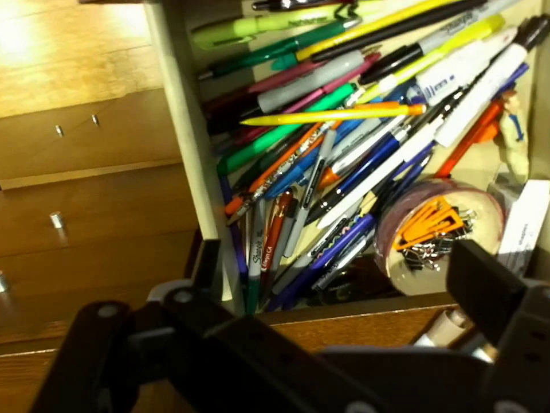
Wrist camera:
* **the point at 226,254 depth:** 36.1 cm
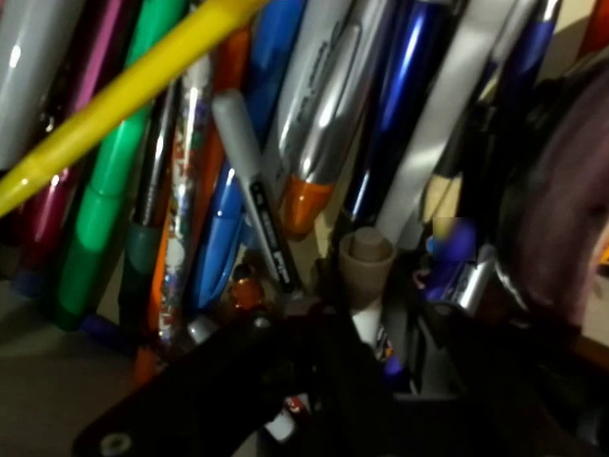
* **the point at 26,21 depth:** 9.1 cm
